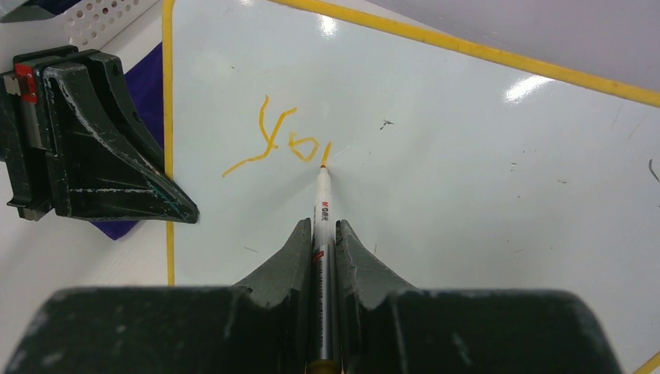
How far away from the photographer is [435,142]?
18.8cm

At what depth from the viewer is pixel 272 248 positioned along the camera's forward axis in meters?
0.254

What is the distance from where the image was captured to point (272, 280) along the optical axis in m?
0.082

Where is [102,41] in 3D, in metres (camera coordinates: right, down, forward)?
(-0.302, -0.196, 0.445)

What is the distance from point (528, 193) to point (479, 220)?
0.102 ft

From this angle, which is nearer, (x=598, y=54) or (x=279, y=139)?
(x=279, y=139)

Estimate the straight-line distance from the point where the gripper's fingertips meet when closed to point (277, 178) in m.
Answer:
0.082

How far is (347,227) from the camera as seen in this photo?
131mm

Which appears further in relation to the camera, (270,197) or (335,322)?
(270,197)

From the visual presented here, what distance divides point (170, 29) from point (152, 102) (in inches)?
9.93

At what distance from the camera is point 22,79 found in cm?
17.8

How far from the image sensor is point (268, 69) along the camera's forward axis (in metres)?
0.188

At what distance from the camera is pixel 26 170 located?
0.197m

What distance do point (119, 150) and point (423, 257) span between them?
0.210m

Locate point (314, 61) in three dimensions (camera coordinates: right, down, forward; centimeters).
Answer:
(-0.8, -6.8, 18.1)

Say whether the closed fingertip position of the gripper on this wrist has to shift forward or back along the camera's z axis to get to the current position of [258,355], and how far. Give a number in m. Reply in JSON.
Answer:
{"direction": "back", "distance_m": 0.102}

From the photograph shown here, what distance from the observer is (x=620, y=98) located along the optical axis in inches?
6.26

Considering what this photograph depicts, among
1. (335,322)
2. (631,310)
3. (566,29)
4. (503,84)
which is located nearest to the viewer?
(335,322)

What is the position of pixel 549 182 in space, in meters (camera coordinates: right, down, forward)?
(0.122, -0.003, 0.184)

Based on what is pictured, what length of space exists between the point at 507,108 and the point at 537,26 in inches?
15.69

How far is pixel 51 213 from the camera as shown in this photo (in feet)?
1.176

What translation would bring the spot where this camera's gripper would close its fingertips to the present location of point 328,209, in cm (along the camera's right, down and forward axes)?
(0.2, -0.7, 0.6)

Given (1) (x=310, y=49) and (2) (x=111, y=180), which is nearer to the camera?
(1) (x=310, y=49)

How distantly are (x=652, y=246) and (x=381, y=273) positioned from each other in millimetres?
193

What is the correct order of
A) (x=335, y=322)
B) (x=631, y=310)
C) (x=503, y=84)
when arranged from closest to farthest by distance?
(x=335, y=322), (x=503, y=84), (x=631, y=310)

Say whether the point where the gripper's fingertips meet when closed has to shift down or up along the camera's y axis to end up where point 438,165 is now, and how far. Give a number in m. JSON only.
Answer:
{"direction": "up", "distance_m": 0.030}

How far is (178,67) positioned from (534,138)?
0.203m
